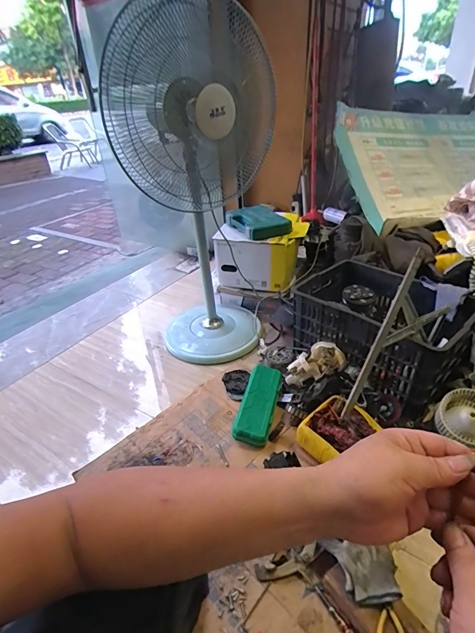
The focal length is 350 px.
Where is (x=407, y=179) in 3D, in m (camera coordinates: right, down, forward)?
(0.825, -0.668, 1.717)

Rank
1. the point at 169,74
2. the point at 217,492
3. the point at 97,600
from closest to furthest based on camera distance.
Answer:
the point at 217,492, the point at 97,600, the point at 169,74

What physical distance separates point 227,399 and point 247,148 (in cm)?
76.9

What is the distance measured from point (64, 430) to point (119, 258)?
1.51 m

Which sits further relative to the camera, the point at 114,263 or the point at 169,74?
the point at 114,263

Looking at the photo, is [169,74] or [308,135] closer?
[169,74]

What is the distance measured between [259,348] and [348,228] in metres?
0.60

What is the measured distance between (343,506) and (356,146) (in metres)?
1.70

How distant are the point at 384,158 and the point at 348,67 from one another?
69.5cm

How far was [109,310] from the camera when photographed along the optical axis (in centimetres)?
158.2

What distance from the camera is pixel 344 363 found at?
110.3 centimetres

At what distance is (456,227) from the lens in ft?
4.54

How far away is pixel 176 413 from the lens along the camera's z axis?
3.579 ft

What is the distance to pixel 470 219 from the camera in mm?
1334

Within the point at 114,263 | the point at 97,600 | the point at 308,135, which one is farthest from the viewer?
the point at 114,263

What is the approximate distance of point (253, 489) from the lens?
0.29 m

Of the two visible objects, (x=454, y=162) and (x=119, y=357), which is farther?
(x=454, y=162)

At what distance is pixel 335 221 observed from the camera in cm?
173.0

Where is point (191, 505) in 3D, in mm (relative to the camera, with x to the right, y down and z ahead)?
(-38, 158, 293)

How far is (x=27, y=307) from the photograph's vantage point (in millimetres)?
1770

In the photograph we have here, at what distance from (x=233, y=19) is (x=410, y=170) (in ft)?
3.45

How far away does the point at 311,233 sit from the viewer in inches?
60.95

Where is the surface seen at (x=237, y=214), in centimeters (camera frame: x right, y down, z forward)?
(0.1, -42.2, 145.1)
